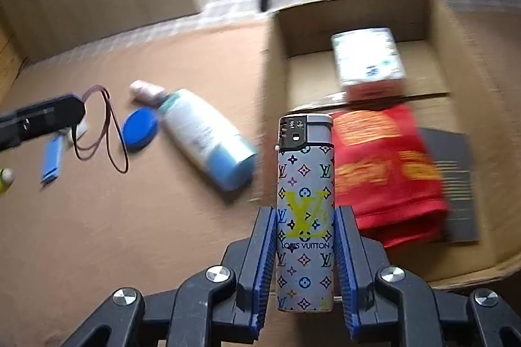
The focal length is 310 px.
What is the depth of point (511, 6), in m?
0.325
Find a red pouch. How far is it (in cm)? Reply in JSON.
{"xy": [391, 182], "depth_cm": 18.4}
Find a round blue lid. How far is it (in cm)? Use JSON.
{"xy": [139, 130], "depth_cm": 30.9}
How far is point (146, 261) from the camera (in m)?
0.238
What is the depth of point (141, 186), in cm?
28.3
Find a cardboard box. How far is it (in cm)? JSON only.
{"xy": [449, 92], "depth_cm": 26.2}
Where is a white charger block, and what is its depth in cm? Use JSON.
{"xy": [371, 71], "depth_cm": 25.3}
